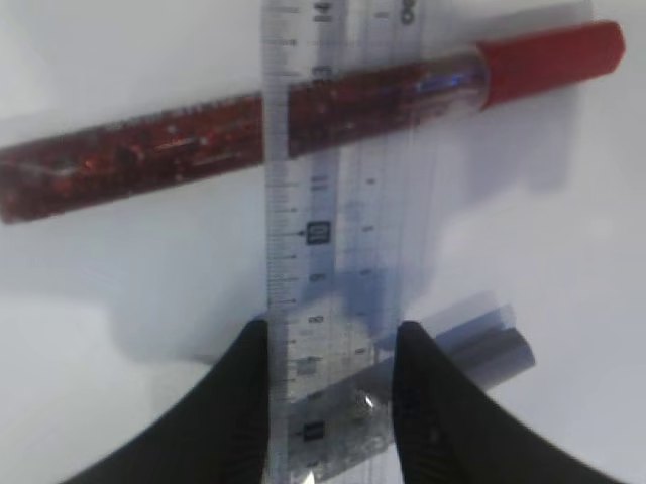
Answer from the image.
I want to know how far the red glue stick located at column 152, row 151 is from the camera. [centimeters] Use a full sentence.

The red glue stick located at column 152, row 151 lies at roughly 9.3 cm from the camera.

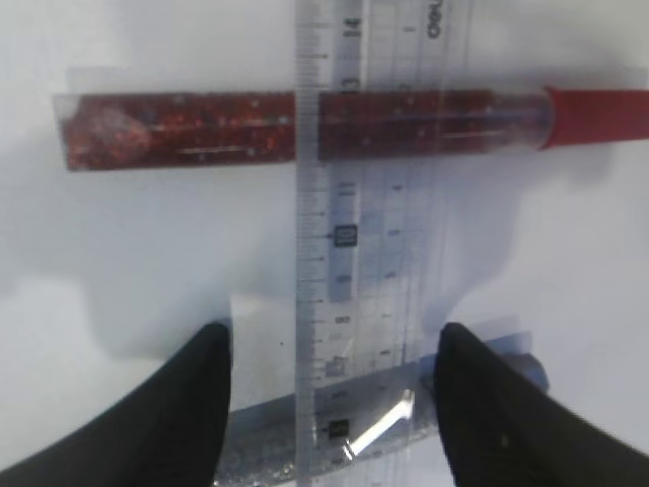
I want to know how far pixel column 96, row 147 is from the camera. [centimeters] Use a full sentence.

Pixel column 96, row 147 lies at roughly 9.1 cm from the camera.

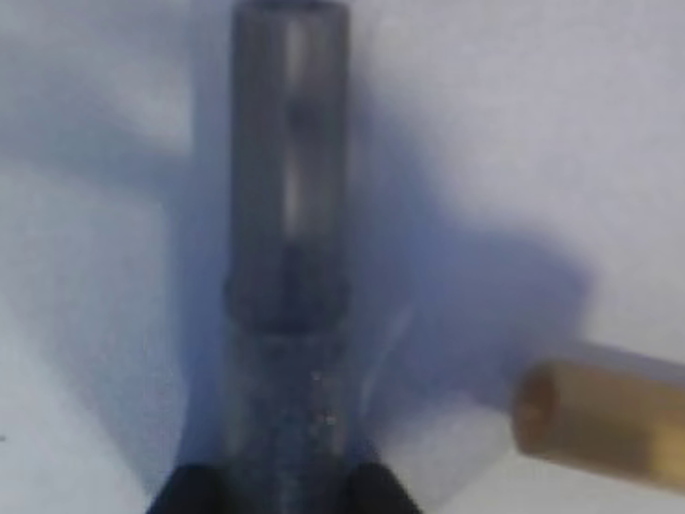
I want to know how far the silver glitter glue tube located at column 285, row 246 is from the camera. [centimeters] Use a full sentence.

The silver glitter glue tube located at column 285, row 246 lies at roughly 9.6 cm from the camera.

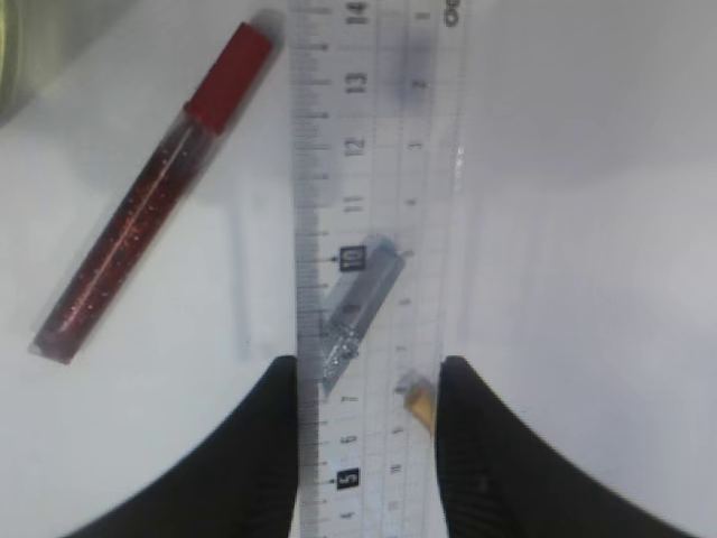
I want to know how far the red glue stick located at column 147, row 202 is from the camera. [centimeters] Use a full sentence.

The red glue stick located at column 147, row 202 lies at roughly 17.5 cm from the camera.

